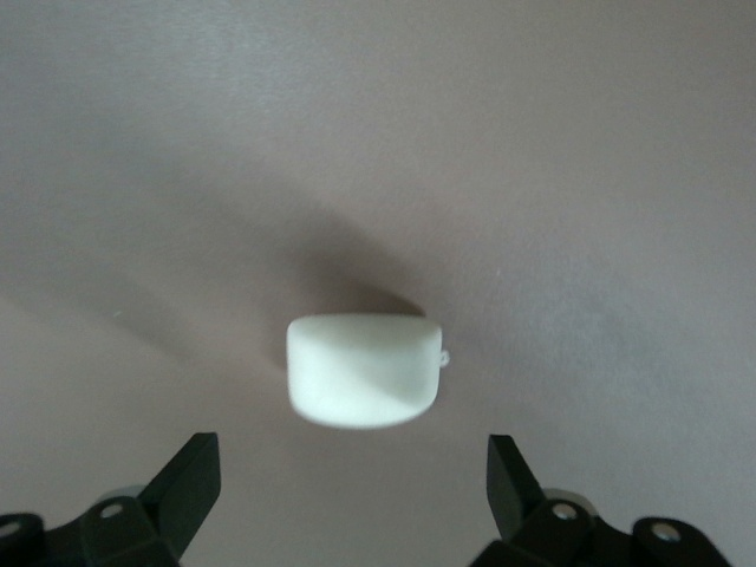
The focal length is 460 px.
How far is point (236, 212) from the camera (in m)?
0.19
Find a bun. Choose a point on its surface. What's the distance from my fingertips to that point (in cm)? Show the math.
Where the fingertips would meet: pixel (352, 461), depth ≈ 16.4 cm
Bun: pixel (366, 369), depth ≈ 17.5 cm
Ahead = object depth - fingertip depth = 17.5 - 16.4 = 1.1 cm
Right of the fingertips ≈ 0.5 cm
Down from the fingertips ≈ -3.2 cm
Straight-line distance = √(ahead² + right² + down²) = √(1.1² + 0.5² + (-3.2)²) = 3.4 cm
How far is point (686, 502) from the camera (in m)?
0.24
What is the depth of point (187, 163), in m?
0.19
